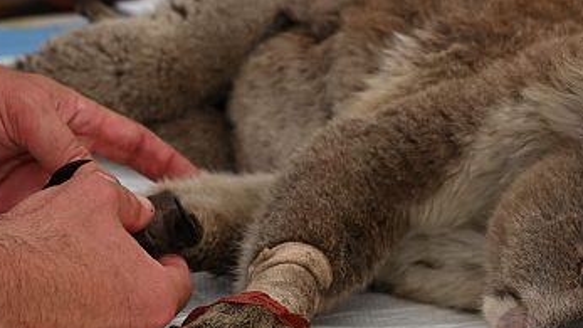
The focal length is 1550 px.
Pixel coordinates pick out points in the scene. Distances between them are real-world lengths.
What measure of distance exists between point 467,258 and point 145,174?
1.40 ft

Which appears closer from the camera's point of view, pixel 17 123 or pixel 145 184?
pixel 17 123

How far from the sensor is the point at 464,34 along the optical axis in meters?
1.87

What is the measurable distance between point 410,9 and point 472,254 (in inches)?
16.4

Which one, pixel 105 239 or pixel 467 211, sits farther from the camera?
pixel 467 211

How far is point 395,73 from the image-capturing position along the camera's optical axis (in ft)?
6.11

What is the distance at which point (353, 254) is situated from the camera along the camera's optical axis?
62.4 inches

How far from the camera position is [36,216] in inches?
52.7

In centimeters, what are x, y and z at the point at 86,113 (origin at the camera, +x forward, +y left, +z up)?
(174, 23, 6)

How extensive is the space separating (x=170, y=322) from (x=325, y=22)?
2.26 feet

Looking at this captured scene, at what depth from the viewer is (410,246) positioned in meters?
1.69

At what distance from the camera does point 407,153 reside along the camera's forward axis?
1630mm

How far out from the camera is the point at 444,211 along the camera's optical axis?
5.47ft

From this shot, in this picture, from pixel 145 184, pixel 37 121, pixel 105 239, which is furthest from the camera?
pixel 145 184

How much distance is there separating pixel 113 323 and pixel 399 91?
24.0 inches

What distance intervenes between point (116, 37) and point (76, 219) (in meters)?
0.76

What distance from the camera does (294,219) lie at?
158 centimetres

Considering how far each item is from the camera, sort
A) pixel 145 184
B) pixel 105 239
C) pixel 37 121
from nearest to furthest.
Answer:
1. pixel 105 239
2. pixel 37 121
3. pixel 145 184

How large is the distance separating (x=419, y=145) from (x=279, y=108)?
40 cm

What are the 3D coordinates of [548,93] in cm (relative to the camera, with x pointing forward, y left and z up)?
(159, -26, 7)

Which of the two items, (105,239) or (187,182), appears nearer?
(105,239)

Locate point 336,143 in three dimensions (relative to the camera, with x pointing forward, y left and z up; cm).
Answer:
(165, -5, 2)

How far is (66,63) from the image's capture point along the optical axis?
2.07 m
